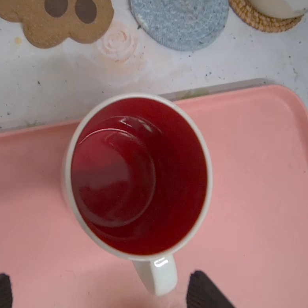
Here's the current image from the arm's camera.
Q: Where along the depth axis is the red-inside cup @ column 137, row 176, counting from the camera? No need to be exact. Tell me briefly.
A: Approximately 9 inches.
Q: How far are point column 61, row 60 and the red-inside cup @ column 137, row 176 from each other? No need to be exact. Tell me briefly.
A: Estimated: 5 inches.
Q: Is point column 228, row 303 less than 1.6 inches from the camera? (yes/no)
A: no
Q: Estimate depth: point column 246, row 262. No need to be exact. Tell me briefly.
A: It's 10 inches away.
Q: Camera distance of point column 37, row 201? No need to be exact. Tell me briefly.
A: Maybe 8 inches.
